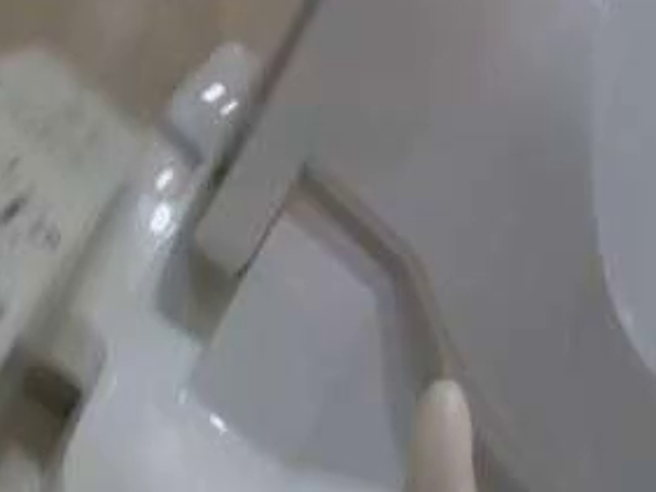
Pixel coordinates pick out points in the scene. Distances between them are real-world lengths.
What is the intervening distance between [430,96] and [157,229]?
0.387ft

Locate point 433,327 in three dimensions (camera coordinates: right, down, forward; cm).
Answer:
(4.4, 2.6, 31.8)

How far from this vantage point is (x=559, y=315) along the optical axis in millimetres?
316

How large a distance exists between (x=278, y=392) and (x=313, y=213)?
2.26 inches

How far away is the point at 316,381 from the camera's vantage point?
0.318m

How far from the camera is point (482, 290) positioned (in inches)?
12.37

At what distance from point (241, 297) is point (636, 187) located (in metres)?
0.202

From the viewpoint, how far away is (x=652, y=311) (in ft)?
1.262

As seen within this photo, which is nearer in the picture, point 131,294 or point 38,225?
point 38,225

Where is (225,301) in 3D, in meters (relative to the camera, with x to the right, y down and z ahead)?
(-0.041, 0.017, 0.311)

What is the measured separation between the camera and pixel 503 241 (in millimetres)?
311

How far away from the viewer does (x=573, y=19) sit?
302 millimetres

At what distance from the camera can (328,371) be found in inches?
12.55

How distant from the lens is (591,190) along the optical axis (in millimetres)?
308

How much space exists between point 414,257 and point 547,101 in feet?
0.232

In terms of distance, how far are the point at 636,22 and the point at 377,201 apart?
0.533ft

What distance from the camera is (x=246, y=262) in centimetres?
31.0

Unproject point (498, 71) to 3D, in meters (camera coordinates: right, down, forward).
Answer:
(0.067, -0.051, 0.301)

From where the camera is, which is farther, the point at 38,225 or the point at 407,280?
the point at 407,280

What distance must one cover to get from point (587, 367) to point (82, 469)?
205 mm
